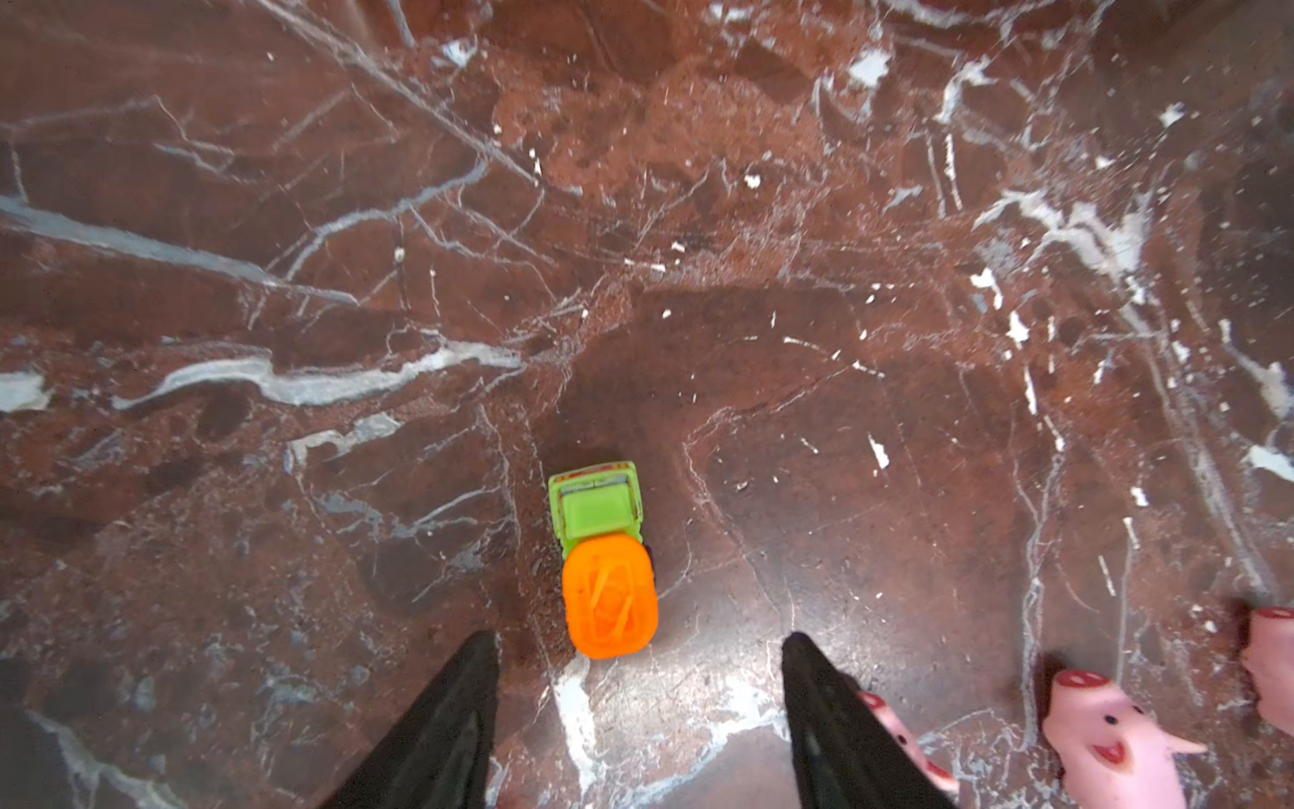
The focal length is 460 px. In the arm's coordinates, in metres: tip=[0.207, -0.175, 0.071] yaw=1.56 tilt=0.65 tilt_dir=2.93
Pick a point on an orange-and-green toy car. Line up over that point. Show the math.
Orange-and-green toy car: pixel (595, 495)
Where the gripper would land: (624, 623)
Gap right in the image ≈ -0.007 m
Gap up in the image ≈ 0.031 m
Image right, in the arm's axes = (cos(yaw), sin(yaw)) = (cos(1.56), sin(1.56)) = (0.011, 1.000)
Image up, in the arm's axes = (-sin(yaw), cos(yaw)) = (-1.000, 0.011)
Move = gap right × image right + gap up × image up = -0.007 × (0.011, 1.000) + 0.031 × (-1.000, 0.011) = (-0.031, -0.007) m
New position = tip + move = (0.207, -0.175) + (-0.031, -0.007) = (0.176, -0.182) m
Distance to move = √((-0.031)² + (-0.007)²) = 0.032 m
Lined up before moving (within 0.02 m)? 0.032 ≥ 0.02, so no
